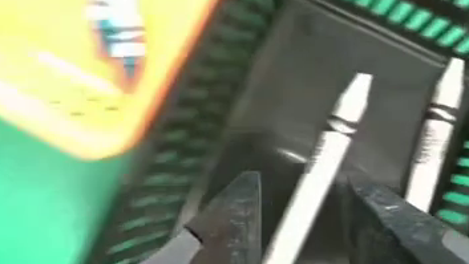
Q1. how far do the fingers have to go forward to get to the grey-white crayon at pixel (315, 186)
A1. About 1.8in along the axis.

